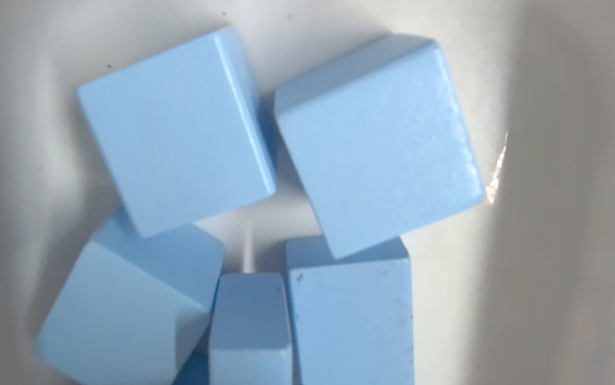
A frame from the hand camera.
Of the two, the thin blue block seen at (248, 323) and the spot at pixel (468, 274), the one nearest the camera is the thin blue block seen at (248, 323).
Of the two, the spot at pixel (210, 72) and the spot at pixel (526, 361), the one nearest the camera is the spot at pixel (210, 72).
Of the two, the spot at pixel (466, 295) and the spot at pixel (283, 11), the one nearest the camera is the spot at pixel (283, 11).
